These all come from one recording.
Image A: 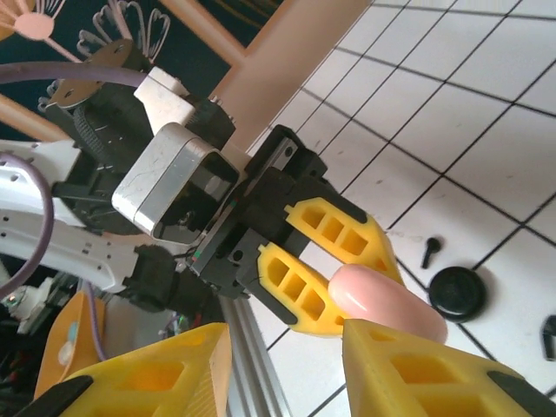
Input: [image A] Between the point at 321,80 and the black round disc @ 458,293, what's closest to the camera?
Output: black round disc @ 458,293
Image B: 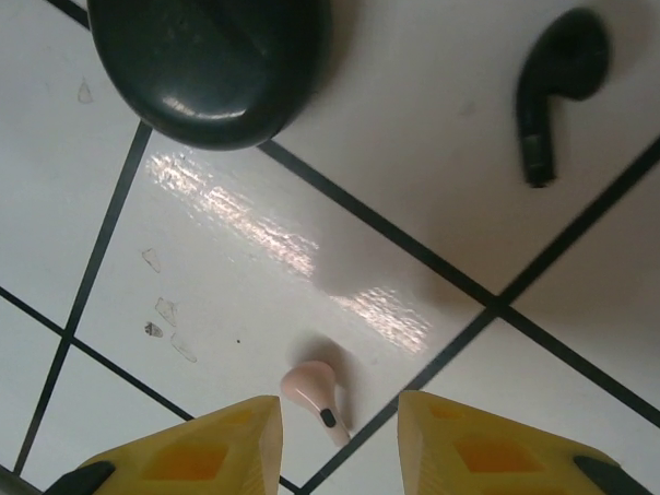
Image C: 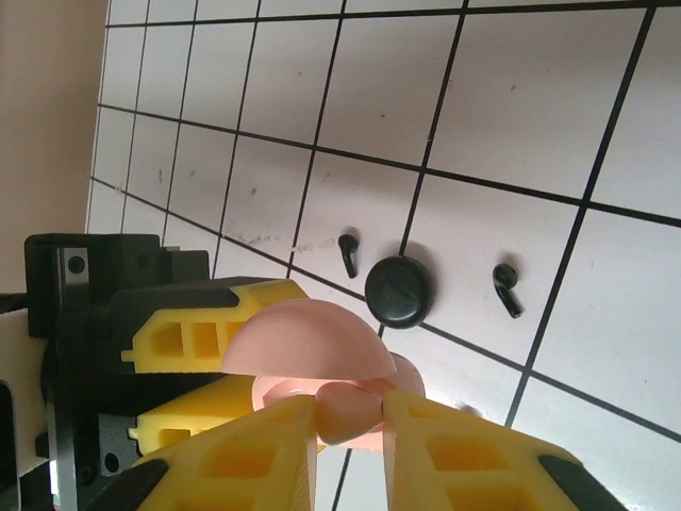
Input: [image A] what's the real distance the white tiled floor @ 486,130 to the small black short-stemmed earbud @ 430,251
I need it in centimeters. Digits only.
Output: 14.9
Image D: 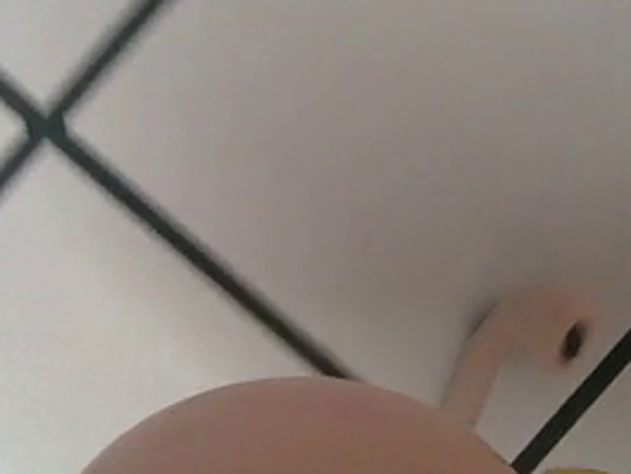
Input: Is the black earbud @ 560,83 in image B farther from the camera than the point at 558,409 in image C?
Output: no
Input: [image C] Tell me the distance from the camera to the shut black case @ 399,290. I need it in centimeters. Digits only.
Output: 27.6
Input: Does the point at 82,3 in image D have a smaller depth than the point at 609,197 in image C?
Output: yes
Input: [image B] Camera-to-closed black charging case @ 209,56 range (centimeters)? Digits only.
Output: 8.4
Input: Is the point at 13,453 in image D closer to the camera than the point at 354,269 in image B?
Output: no
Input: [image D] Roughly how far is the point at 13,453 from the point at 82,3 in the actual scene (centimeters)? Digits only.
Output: 7.6
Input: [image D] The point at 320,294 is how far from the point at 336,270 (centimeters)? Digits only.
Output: 0.5
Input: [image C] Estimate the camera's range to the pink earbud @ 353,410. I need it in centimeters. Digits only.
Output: 9.1
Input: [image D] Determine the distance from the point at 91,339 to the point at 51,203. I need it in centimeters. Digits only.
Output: 2.4
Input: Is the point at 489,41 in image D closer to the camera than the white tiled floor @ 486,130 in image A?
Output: yes
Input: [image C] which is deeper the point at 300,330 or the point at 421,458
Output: point at 300,330
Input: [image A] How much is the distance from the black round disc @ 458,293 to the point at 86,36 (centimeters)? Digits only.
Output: 69.0
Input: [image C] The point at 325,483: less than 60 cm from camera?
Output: yes
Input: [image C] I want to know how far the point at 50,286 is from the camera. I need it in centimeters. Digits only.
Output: 13.8
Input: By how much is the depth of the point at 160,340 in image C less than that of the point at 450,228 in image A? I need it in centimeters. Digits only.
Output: 21.5
